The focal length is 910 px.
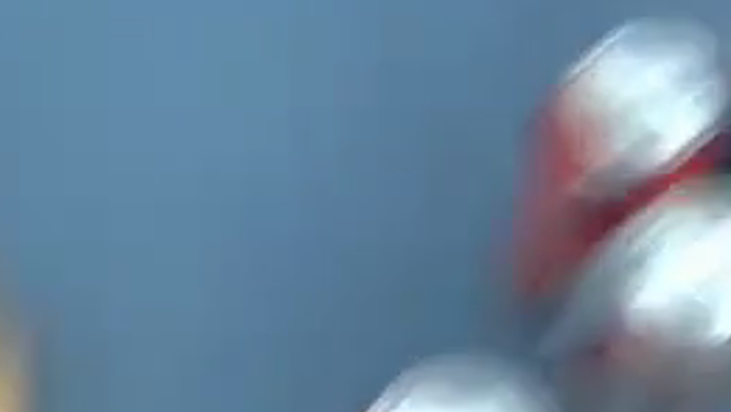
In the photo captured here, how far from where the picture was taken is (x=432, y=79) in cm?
49.8

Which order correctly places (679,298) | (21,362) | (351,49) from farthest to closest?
(351,49) > (21,362) > (679,298)

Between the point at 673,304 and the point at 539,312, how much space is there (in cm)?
14.0

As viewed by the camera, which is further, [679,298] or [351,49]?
[351,49]

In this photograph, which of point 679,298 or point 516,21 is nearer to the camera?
point 679,298

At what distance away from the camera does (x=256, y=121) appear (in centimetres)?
47.4

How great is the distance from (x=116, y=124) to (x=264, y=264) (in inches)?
4.14

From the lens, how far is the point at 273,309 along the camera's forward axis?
417mm

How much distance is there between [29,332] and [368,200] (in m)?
0.16

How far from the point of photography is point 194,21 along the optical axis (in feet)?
1.66

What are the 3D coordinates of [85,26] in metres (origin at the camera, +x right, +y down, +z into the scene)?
(-0.141, -0.090, 0.496)

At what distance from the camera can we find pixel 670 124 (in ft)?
1.03

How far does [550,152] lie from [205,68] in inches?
8.68

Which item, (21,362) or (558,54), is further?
(558,54)

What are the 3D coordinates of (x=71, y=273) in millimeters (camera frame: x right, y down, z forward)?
(-129, 31, 420)

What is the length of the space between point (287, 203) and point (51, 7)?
16.6 centimetres

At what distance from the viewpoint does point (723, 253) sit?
29.2 cm

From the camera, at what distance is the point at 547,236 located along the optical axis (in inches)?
14.03

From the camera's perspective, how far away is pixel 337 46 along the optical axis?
504mm

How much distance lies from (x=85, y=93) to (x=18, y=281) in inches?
4.19

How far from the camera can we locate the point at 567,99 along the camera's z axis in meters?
0.32

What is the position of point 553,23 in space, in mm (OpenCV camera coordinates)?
(109, -104, 526)

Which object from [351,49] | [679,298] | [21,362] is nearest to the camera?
[679,298]
